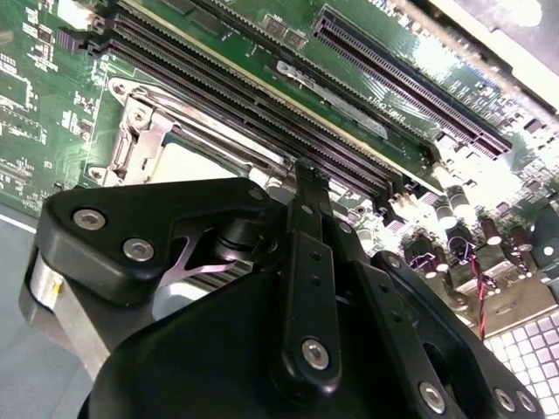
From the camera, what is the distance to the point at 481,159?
14.8 cm

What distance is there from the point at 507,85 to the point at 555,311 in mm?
139

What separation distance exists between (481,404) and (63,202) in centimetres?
10.1

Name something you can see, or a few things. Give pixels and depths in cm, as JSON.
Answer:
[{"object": "socket", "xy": [162, 144], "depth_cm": 15.7}]

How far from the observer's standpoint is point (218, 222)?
0.10m

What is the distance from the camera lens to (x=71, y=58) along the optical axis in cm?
14.3

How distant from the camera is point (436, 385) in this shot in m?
0.07

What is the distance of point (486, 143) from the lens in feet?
0.45

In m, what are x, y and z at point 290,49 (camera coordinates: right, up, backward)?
(0.005, 0.059, -0.129)

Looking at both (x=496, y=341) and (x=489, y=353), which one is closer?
(x=489, y=353)

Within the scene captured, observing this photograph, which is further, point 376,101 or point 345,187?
point 345,187

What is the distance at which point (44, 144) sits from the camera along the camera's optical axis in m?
0.17

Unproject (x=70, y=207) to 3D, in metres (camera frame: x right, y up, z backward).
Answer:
(-0.044, 0.000, -0.073)

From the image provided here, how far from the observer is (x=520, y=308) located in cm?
16.5

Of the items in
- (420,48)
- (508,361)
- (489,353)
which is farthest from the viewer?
(508,361)

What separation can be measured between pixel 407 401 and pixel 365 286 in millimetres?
31

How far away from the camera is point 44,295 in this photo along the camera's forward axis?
0.07m

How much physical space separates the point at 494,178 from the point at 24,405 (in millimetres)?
243
